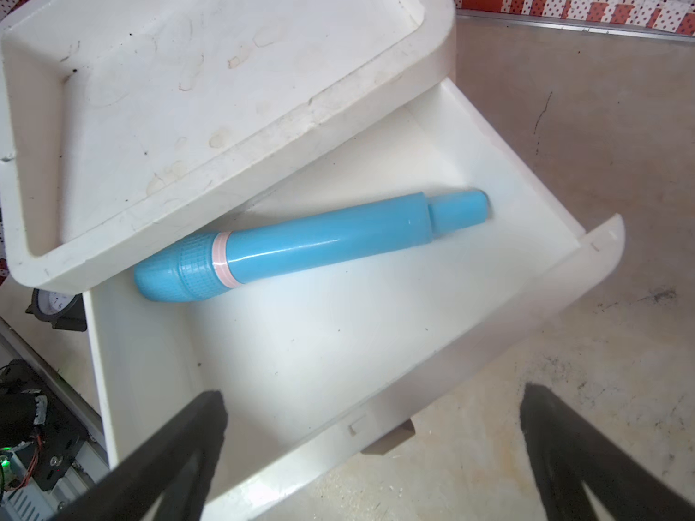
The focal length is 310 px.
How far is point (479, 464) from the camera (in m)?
0.30
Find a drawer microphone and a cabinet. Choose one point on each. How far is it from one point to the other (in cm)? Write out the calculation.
Drawer microphone: at (320, 241), depth ≈ 19.6 cm
Cabinet: at (211, 63), depth ≈ 20.5 cm
Difference in the image plane ≈ 13.2 cm
Depth difference = 20.5 − 19.6 = 0.9 cm
Total distance = √(difference in the image plane² + depth difference²) = √(13.2² + 0.9²) = 13.2 cm
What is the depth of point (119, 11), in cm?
22.9
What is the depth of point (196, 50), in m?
0.21
